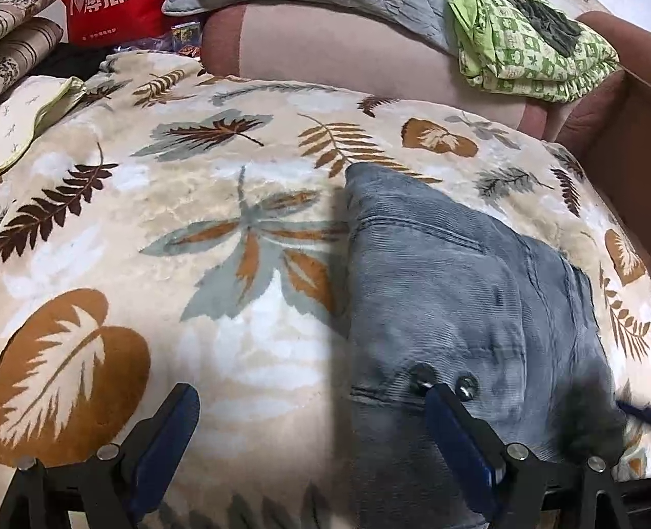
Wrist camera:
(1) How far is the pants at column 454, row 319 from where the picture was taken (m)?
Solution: It's about 0.145m away.
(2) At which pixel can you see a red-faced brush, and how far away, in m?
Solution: I can't answer that: there isn't a red-faced brush in the photo.
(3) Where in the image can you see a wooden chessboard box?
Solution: The camera can't see the wooden chessboard box from here.
